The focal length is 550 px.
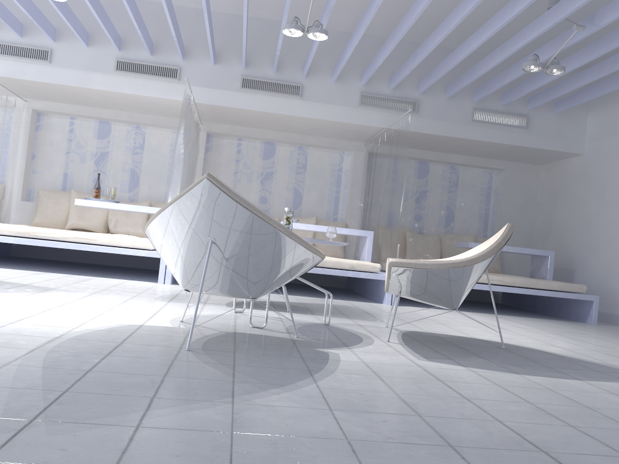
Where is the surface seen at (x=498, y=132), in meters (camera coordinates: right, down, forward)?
(2.31, -1.21, 6.69)

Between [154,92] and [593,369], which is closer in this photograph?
[593,369]

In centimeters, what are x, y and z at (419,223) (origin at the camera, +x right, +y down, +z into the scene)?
(156, -12, 779)

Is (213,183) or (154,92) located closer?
(213,183)

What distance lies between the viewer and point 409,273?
9.86 ft

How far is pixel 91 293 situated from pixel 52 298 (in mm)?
441

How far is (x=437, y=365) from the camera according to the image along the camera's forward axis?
99.8 inches

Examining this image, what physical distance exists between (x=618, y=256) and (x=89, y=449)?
6.21 m

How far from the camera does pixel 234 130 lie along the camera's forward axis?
728 centimetres

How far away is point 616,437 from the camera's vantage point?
167 centimetres

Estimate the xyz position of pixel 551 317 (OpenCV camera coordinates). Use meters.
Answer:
(2.69, 0.95, 6.10)

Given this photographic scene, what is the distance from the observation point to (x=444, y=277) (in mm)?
2993

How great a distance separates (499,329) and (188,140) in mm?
3613

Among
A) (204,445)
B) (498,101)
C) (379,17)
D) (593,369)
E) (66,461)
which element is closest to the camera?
(66,461)

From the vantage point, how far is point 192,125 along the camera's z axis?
5919 mm

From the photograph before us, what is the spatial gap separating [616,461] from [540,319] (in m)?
4.47

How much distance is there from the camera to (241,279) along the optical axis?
2.53m

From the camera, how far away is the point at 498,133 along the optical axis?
264 inches

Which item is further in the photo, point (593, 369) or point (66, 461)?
point (593, 369)

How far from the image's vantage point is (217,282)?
8.37 ft

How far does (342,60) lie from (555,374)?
13.6 ft

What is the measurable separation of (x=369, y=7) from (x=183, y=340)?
338cm

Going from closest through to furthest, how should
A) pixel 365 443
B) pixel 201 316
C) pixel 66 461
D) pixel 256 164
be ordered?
pixel 66 461
pixel 365 443
pixel 201 316
pixel 256 164
